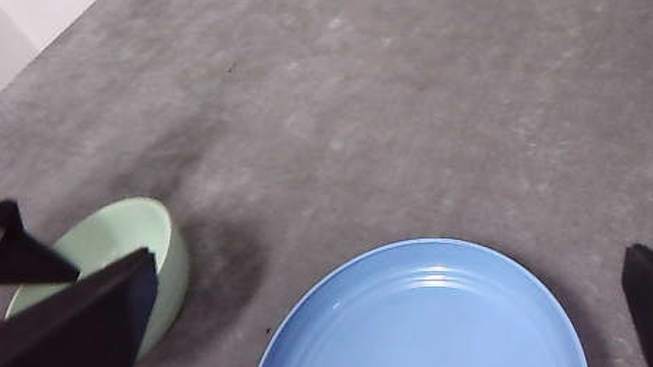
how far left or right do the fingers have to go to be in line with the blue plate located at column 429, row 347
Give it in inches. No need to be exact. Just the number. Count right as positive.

+1

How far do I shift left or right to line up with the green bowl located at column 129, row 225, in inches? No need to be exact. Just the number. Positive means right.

-8

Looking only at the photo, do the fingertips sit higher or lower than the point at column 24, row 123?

lower

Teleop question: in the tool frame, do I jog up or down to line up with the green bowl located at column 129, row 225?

down

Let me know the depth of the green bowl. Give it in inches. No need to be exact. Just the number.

20

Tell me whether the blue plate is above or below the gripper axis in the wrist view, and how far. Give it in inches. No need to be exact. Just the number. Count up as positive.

-8

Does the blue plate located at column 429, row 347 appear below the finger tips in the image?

yes

